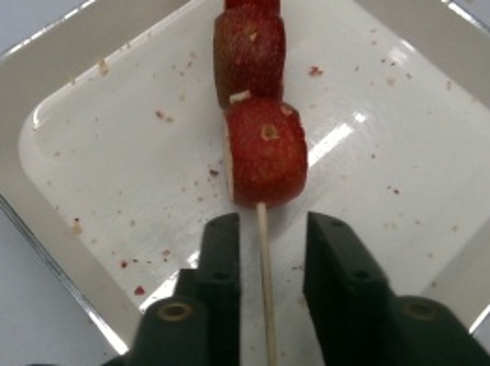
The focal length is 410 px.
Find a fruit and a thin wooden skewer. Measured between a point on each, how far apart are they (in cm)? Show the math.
Fruit: at (264, 139), depth ≈ 9.1 cm
Thin wooden skewer: at (260, 204), depth ≈ 9.7 cm
Difference in the image plane ≈ 1.4 cm
Depth difference = 9.7 - 9.1 = 0.6 cm
Distance = √(difference in the image plane² + depth difference²) = √(1.4² + 0.6²) = 1.5 cm
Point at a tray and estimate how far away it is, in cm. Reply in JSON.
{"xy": [453, 152], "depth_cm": 13.7}
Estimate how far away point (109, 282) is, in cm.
11.8
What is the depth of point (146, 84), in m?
0.140
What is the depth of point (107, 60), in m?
0.143
